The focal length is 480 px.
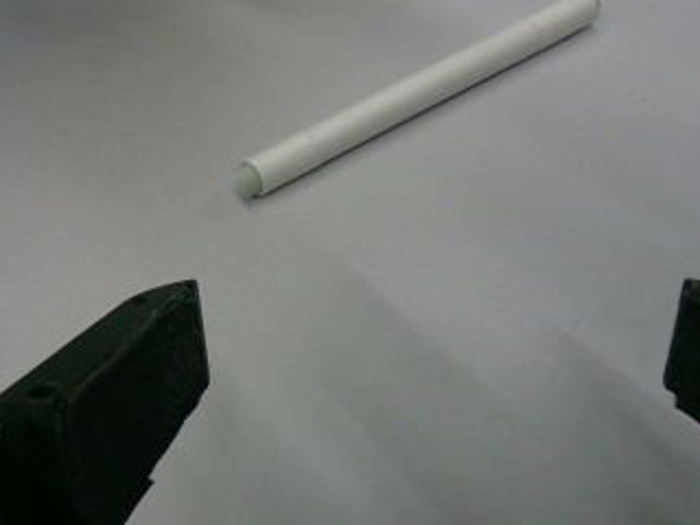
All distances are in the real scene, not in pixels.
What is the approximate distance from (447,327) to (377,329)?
0.063 feet

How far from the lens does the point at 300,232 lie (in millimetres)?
152

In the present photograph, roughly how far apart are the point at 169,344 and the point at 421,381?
66 mm

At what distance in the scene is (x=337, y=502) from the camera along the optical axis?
0.367ft

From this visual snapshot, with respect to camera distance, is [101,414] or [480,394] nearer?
[101,414]

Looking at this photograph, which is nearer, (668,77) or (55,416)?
(55,416)

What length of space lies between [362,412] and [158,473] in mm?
54

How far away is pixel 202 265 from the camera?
0.504ft

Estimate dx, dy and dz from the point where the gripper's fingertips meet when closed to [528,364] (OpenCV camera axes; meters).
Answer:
(0.027, 0.020, 0.007)

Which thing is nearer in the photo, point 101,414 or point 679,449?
point 101,414

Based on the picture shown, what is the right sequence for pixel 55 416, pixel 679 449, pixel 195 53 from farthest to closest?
pixel 195 53, pixel 679 449, pixel 55 416

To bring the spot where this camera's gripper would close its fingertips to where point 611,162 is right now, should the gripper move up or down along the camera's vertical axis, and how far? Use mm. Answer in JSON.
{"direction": "up", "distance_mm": 38}

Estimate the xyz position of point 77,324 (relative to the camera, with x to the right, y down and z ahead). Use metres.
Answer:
(-0.082, 0.019, 0.152)

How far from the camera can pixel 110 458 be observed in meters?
0.066

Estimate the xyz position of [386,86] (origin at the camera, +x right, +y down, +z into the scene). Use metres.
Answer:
(0.014, -0.066, 0.178)

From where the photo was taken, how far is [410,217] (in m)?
0.147

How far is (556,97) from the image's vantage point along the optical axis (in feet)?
0.523

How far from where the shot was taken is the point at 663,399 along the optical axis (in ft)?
0.351

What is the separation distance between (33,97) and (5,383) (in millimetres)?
132

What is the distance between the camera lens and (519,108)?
6.30 inches

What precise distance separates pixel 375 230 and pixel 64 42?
0.621ft

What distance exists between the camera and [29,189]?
187mm

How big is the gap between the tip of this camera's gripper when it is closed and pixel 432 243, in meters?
0.033

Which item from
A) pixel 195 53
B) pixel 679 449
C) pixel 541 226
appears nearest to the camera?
pixel 679 449

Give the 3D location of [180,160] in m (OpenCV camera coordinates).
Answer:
(-0.061, -0.037, 0.179)

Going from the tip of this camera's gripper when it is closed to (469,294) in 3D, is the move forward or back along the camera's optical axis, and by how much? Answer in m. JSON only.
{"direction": "forward", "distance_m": 0.019}

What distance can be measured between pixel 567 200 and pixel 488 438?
0.245ft
